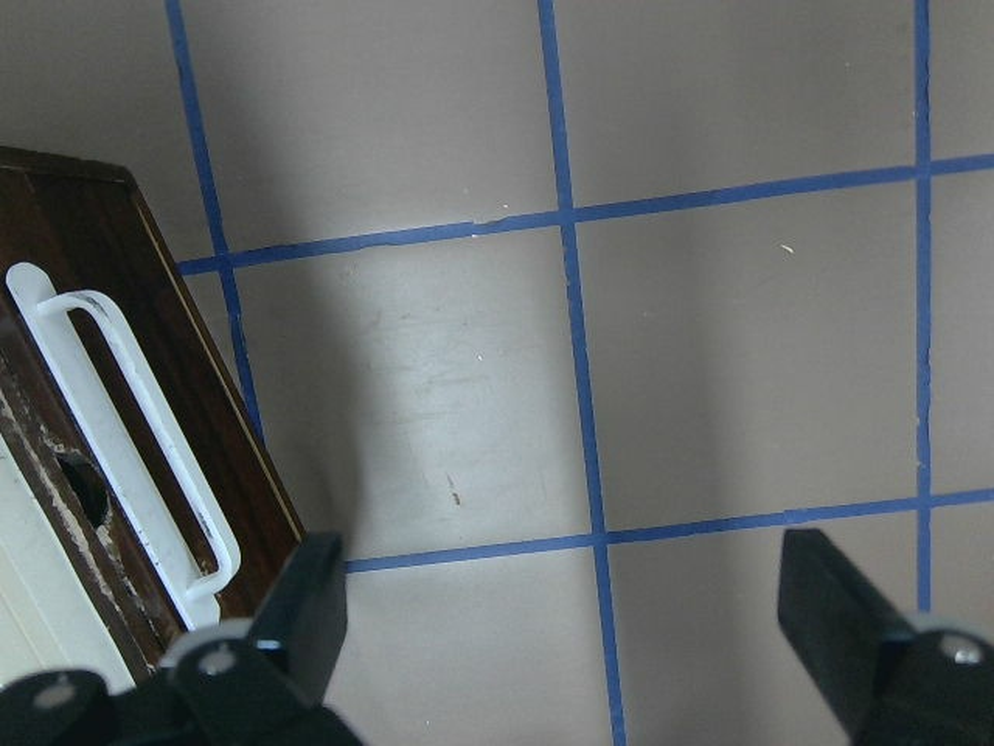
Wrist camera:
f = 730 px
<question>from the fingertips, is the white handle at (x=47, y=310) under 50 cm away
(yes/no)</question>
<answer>Yes</answer>
